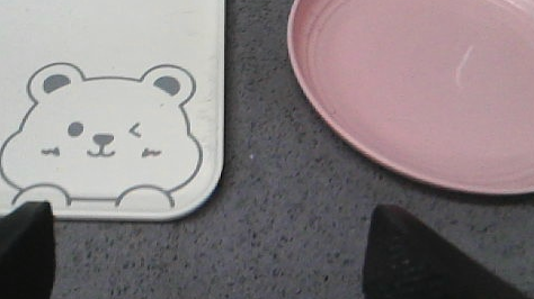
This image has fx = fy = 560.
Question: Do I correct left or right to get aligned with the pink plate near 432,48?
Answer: Right.

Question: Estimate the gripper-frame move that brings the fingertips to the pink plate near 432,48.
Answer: Right by 0.143 metres, down by 0.026 metres, forward by 0.249 metres.

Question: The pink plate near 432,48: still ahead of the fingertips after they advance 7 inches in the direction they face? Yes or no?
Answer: Yes.

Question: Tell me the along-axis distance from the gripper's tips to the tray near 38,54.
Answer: Approximately 0.251 metres.

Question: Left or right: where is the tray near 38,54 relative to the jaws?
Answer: Left.

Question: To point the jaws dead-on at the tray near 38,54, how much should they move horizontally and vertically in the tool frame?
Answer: Left by 0.112 metres, down by 0.029 metres.

